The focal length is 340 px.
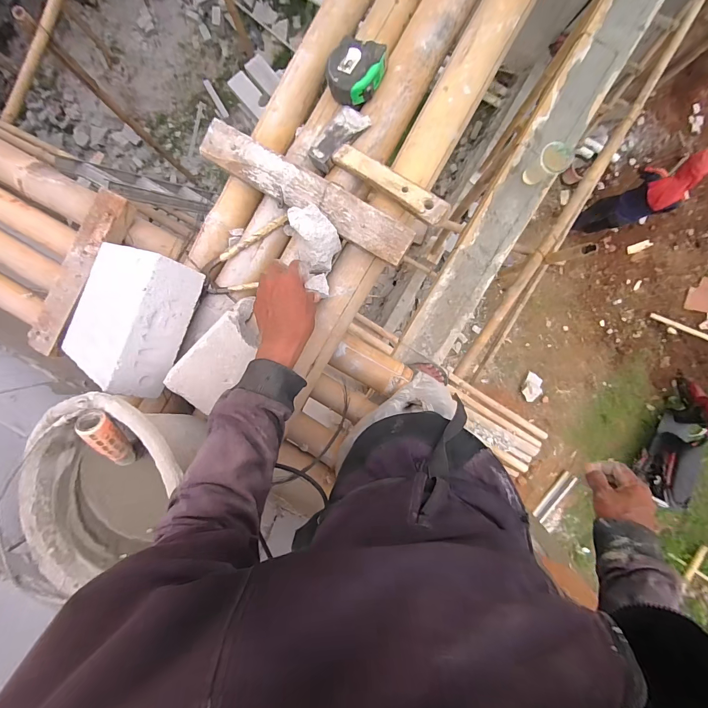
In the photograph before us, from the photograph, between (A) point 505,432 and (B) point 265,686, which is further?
(A) point 505,432

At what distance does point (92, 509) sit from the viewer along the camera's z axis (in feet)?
1.58

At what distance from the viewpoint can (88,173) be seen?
179.7 centimetres

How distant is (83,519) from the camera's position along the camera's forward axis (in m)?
0.47

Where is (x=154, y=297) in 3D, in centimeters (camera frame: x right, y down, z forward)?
(-26.9, -7.6, 46.2)

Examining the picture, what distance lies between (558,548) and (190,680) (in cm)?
169.4

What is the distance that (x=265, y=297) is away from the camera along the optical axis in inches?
16.87

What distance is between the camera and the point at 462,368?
224.1 cm

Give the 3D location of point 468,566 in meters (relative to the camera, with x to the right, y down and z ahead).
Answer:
(0.074, 0.138, 0.223)

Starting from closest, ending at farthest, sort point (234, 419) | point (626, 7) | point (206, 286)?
point (234, 419), point (206, 286), point (626, 7)

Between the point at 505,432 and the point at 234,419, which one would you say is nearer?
the point at 234,419

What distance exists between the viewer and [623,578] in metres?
0.40

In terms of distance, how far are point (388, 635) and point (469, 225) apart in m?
1.29

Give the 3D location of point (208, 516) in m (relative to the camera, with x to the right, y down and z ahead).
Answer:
(-0.131, 0.146, 0.308)

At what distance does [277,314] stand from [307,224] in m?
0.15

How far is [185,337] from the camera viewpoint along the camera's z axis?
51.8cm

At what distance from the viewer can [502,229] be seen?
1.21 meters

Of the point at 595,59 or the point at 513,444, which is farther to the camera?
the point at 513,444

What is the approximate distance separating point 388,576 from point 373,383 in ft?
1.44

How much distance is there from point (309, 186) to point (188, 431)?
0.39 metres

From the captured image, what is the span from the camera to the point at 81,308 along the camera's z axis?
22.69 inches

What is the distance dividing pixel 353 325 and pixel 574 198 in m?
1.63

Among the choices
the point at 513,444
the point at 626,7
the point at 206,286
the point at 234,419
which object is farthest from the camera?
the point at 513,444
